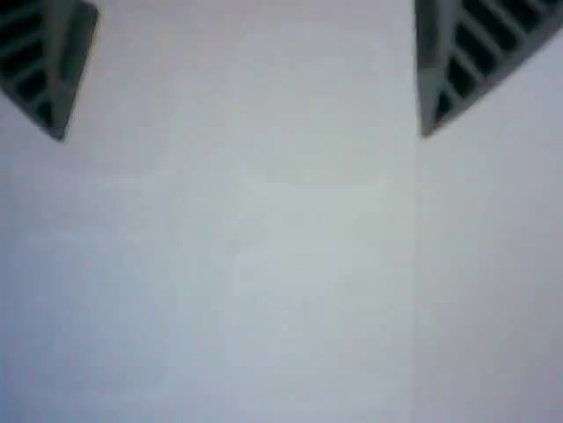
- Tell me how far into the scene the surface at x=215, y=226 sits, measured from the camera. Reply in plain English.
- Relative to the camera, the surface at x=215, y=226 sits at a depth of 27.6 cm.
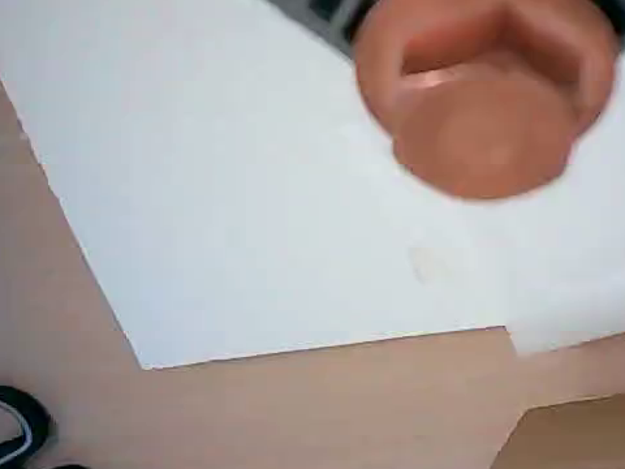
- Tell me how far into the scene the surface at x=117, y=390 sits, measured from the camera. Reply in plain English.
- Relative to the camera, the surface at x=117, y=390 sits at a depth of 28.0 cm.
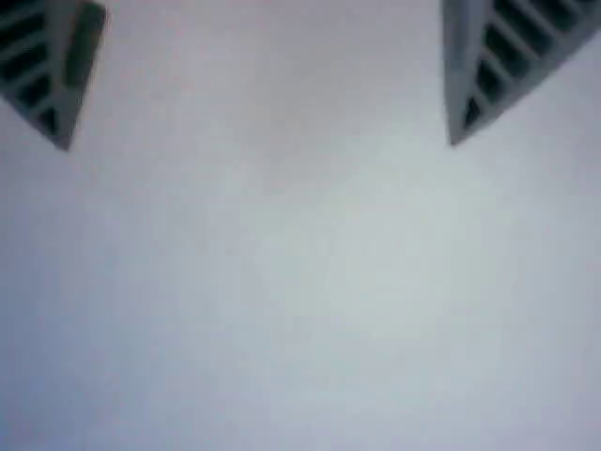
- Tell me how far into the scene the surface at x=100, y=348 sits, measured from the camera. Reply in plain English.
- Relative to the camera, the surface at x=100, y=348 sits at a depth of 15.7 cm.
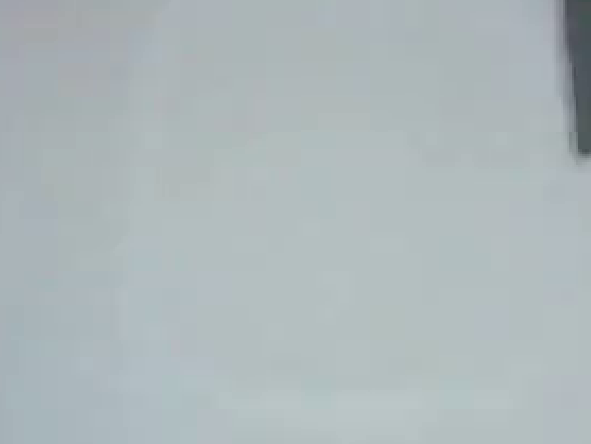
- Tell me how far into the scene the surface at x=537, y=165 sits, measured from the camera. Reply in plain English.
- Relative to the camera, the surface at x=537, y=165 sits at a depth of 26.1 cm.
